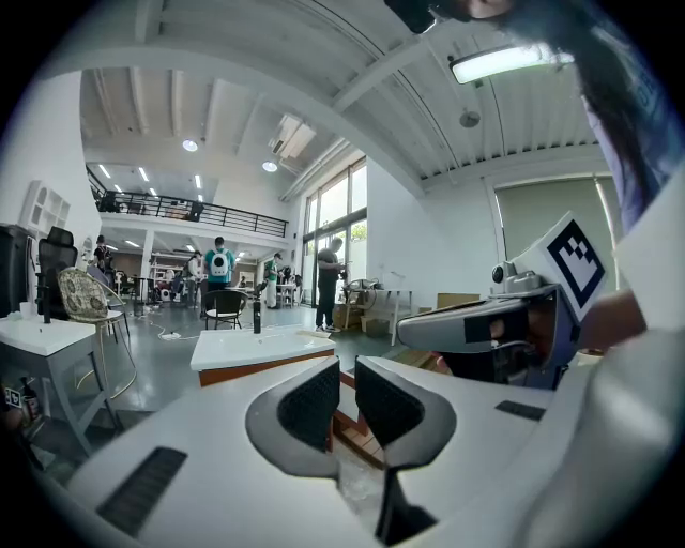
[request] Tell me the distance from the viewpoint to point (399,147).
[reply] Approximately 1.8 metres.
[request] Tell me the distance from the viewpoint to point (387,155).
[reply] Approximately 1.7 metres.
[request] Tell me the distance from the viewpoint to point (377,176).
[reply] Approximately 3.2 metres.
